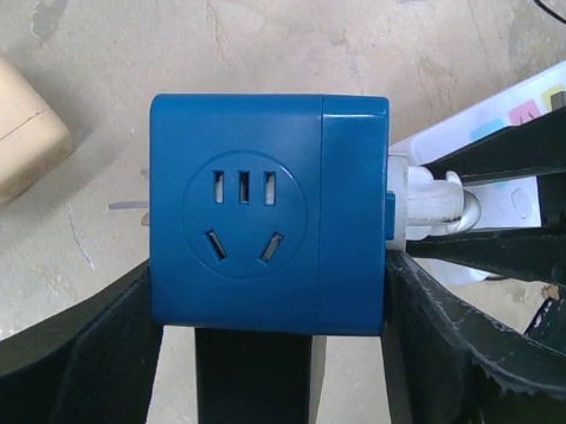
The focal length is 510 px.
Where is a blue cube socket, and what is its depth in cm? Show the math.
Position in the image: (267, 161)
Endpoints: (266, 331), (269, 95)
Apparent span = √((269 - 266)² + (331 - 95)²) = 236 px
True span ≈ 5.6 cm
Depth = focal length · true span / apparent span = 510 · 5.6 / 236 = 12.1 cm
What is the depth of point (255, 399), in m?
0.14
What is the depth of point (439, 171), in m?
0.18
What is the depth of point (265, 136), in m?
0.12
